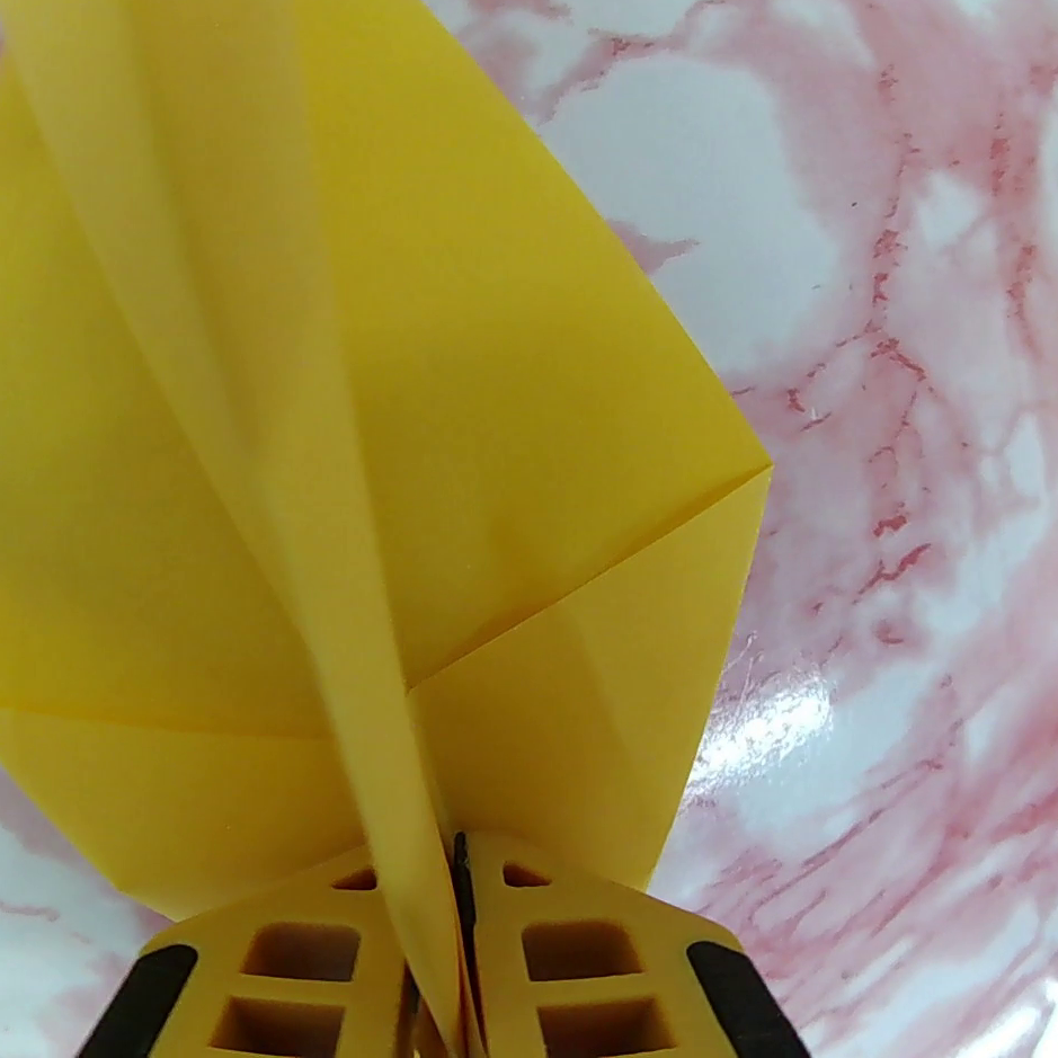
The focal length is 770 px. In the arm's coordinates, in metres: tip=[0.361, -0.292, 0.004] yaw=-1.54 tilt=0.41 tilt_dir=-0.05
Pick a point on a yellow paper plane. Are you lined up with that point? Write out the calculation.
Yellow paper plane: at (243, 469)
Going straight down, the gripper lands at: (395, 836)
Error right in the picture ≈ -0.018 m
Error up in the picture ≈ 0.048 m
Picture right, in the arm's axes = (cos(yaw), sin(yaw)) = (cos(-1.54), sin(-1.54)) = (0.031, -1.000)
Picture up, in the arm's axes = (-sin(yaw), cos(yaw)) = (1.000, 0.031)
Move = error right × picture right + error up × picture up = -0.018 × (0.031, -1.000) + 0.048 × (1.000, 0.031) = (0.047, 0.019) m
Target = tip + move = (0.361, -0.292) + (0.047, 0.019) = (0.408, -0.273) m
Distance to move = √(0.047² + 0.019²) = 0.051 m
Lined up (within 0.02 m)? 0.051 ≥ 0.02, so no
